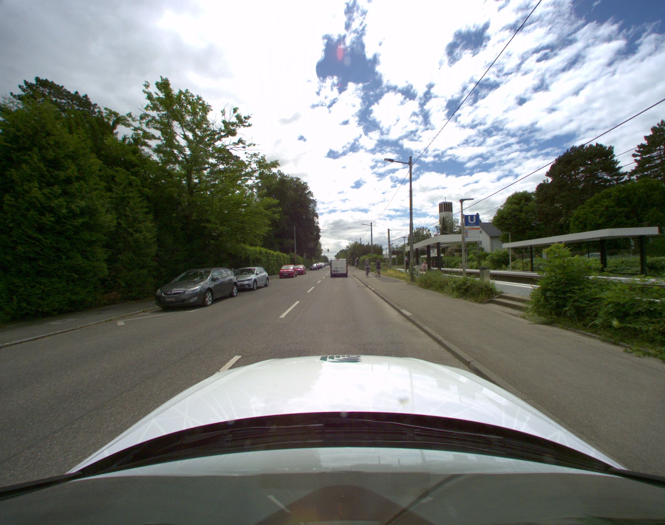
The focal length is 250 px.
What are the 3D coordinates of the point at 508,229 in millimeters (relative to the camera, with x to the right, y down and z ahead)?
(30815, -5603, 44742)

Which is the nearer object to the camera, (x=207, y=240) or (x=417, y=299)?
(x=417, y=299)

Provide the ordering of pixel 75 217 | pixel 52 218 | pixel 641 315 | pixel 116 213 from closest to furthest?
pixel 641 315, pixel 52 218, pixel 75 217, pixel 116 213

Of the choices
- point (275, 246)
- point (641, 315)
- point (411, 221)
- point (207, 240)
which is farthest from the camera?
point (275, 246)

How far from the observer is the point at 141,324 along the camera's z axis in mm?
7077

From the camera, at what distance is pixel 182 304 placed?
8.86 m

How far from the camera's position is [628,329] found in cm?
434

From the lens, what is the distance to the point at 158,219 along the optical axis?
14052 mm

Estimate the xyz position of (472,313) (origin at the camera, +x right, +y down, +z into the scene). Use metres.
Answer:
(3.71, 1.43, 6.83)

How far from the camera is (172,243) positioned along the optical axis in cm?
1367

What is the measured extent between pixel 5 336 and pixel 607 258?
31.2 metres

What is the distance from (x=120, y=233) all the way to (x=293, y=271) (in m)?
17.9

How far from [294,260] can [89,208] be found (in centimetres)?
4209

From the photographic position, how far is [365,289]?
47.4 ft

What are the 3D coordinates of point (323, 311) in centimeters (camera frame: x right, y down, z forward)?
(-45, 160, 797)

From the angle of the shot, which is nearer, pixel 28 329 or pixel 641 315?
pixel 641 315

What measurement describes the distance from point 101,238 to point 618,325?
15063 mm

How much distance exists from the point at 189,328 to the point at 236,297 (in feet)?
19.9

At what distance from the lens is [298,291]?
45.8ft

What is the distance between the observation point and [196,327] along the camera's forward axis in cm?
631

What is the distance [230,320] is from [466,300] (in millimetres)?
8315

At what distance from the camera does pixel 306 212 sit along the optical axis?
65620 millimetres

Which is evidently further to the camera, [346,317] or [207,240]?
[207,240]
